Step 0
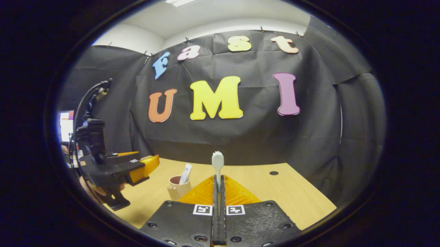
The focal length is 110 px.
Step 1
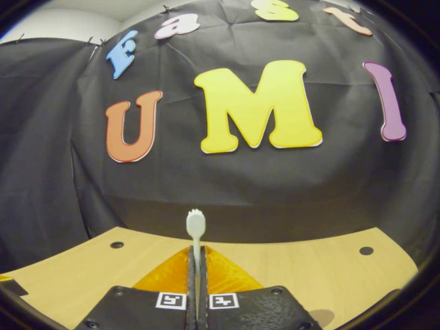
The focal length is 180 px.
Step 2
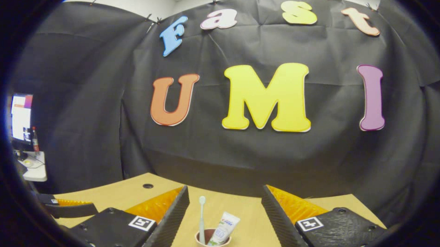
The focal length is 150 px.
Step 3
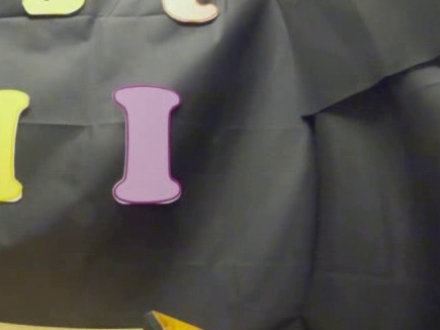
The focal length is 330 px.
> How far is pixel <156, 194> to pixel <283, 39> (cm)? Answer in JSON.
{"estimate_cm": 60.4}
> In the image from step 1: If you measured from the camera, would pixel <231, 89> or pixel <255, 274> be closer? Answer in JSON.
{"estimate": "pixel <255, 274>"}
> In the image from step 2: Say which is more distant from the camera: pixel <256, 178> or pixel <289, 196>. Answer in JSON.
{"estimate": "pixel <256, 178>"}
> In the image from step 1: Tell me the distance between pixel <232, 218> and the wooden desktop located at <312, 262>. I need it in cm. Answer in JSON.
{"estimate_cm": 30.5}
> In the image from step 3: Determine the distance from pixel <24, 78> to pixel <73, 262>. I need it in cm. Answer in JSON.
{"estimate_cm": 54.4}
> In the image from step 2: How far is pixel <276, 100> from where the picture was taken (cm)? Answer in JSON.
{"estimate_cm": 55.8}
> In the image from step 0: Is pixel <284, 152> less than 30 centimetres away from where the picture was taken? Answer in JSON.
{"estimate": false}
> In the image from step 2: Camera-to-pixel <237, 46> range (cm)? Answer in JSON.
{"estimate_cm": 65.3}
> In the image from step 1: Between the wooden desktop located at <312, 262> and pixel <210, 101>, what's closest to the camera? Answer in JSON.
{"estimate": "wooden desktop located at <312, 262>"}
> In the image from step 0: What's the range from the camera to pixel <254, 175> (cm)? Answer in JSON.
{"estimate_cm": 53.3}
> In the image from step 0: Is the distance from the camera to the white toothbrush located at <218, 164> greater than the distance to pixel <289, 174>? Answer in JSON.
{"estimate": false}
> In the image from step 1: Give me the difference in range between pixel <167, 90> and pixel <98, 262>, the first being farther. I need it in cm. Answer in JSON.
{"estimate_cm": 20.4}
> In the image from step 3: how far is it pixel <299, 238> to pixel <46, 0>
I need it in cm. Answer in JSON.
{"estimate_cm": 101.5}
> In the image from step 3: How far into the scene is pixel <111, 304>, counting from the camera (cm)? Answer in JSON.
{"estimate_cm": 67.7}
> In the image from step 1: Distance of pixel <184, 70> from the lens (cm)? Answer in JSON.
{"estimate_cm": 55.8}
